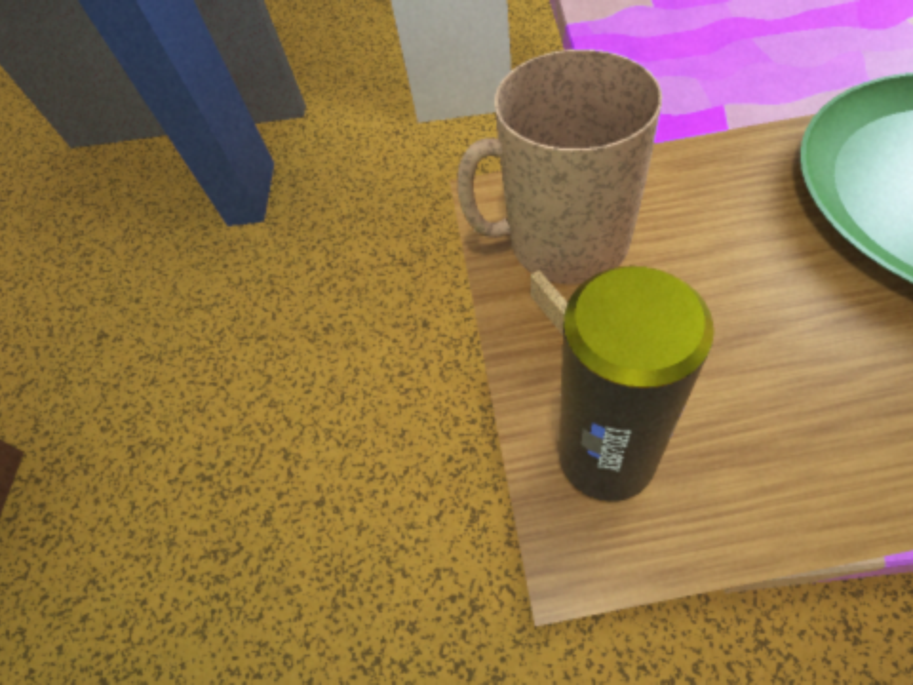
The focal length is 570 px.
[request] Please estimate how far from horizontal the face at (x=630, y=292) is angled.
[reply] about 0°
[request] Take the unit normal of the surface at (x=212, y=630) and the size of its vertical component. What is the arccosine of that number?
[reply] about 0°
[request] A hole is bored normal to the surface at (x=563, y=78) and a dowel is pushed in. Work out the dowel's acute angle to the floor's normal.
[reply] about 89°
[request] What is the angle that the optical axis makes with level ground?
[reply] about 56°
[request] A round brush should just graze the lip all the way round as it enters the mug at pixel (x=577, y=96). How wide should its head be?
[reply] about 0.088 metres
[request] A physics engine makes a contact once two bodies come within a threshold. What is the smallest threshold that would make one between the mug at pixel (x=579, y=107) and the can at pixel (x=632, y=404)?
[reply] about 0.092 metres
